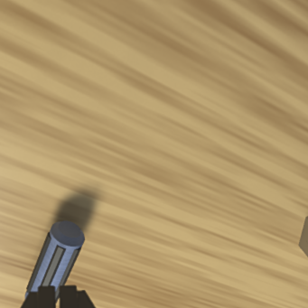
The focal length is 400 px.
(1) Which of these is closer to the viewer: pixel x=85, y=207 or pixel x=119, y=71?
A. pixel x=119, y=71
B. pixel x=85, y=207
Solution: A.
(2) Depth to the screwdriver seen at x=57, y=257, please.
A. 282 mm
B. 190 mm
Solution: B.
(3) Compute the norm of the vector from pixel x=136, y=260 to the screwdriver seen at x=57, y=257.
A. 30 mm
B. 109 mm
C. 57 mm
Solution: C.
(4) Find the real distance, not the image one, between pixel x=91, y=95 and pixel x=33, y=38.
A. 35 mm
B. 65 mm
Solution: A.
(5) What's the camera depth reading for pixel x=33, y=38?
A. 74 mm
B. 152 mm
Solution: B.
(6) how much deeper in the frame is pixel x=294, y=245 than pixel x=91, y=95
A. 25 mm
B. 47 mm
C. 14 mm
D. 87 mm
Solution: D.
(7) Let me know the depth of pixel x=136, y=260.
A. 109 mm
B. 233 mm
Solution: B.
